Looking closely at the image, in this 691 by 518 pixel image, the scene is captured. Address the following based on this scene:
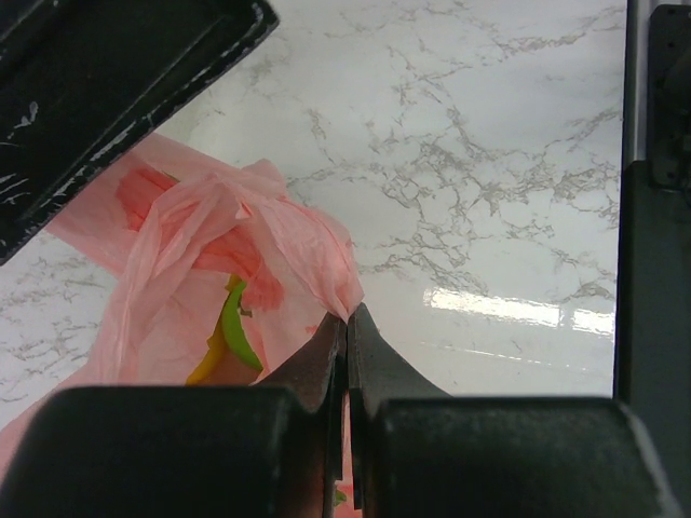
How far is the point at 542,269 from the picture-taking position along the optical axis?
375 mm

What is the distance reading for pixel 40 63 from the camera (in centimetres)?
7.7

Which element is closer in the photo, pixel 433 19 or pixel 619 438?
pixel 619 438

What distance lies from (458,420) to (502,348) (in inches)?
13.97

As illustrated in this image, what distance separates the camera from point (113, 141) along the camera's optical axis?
0.087 meters

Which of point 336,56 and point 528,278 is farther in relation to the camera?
point 336,56

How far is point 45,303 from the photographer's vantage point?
0.412 metres

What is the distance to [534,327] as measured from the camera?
1.189ft

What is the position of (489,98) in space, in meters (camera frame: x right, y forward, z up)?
(0.139, 0.423, 0.163)

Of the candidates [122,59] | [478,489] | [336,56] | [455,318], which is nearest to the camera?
[478,489]

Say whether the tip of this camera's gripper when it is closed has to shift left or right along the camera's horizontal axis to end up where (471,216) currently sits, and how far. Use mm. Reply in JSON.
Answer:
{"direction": "right", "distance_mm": 113}

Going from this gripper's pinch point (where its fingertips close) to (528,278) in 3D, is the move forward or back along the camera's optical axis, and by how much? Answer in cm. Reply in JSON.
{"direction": "forward", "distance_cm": 22.4}

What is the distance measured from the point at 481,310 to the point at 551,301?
6.1cm

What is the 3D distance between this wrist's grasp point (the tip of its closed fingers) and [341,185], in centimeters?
28.0

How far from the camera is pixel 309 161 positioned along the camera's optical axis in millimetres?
424

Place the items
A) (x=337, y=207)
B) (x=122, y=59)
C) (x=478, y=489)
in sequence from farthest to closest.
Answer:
(x=337, y=207) > (x=122, y=59) > (x=478, y=489)

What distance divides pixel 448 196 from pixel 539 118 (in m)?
0.123

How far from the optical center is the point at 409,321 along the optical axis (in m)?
0.374

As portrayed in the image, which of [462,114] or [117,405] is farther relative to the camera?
[462,114]

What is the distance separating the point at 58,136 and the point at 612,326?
1.310ft

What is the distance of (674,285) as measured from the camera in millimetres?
356

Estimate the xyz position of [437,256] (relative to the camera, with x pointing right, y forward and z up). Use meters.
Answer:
(0.079, 0.387, 0.004)

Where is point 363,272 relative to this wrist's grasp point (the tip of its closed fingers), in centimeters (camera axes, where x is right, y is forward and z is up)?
(1.2, 23.9, 0.8)

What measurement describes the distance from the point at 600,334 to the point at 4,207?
15.65 inches

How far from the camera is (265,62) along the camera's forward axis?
46.1 centimetres

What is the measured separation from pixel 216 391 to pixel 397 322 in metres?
0.347

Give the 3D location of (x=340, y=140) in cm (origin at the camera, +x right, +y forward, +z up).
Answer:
(-1.1, 42.7, 12.1)
